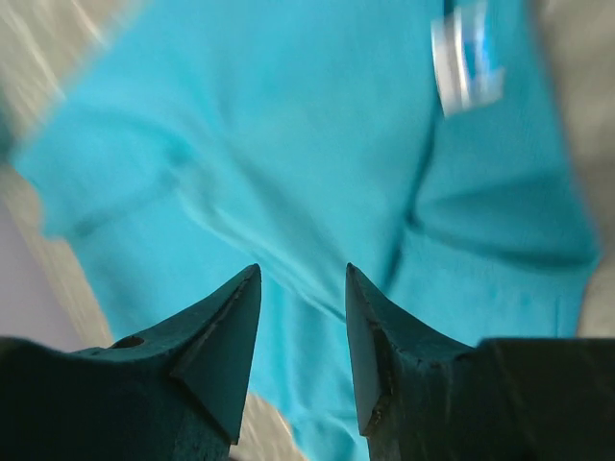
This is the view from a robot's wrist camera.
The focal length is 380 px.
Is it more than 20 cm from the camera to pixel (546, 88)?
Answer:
No.
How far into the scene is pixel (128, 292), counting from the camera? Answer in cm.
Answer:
45.1 cm.
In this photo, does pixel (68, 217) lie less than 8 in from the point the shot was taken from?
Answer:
No.
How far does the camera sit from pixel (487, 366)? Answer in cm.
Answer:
3.3 cm.
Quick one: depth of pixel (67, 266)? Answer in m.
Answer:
0.582 m.
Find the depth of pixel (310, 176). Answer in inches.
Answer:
8.0 in.
